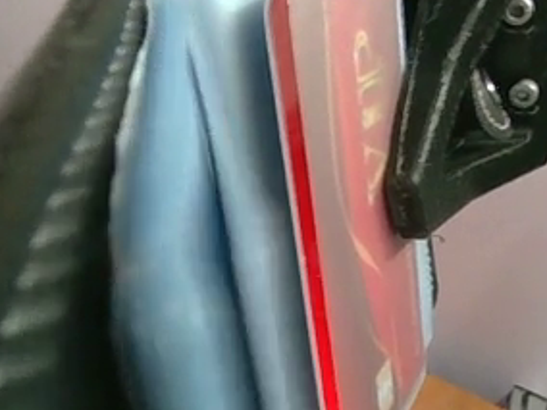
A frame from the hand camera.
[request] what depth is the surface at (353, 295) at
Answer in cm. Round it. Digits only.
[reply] 12
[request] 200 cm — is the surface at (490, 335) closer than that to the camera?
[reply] Yes.
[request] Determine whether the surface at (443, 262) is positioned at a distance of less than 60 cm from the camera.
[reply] No.
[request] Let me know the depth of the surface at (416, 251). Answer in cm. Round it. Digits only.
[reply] 16
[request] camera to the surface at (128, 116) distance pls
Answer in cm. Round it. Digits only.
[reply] 8
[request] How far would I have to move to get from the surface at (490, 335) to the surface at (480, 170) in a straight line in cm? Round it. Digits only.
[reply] 68
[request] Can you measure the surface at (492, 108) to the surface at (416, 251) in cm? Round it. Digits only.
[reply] 4
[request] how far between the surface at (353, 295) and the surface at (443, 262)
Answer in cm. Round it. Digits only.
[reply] 69
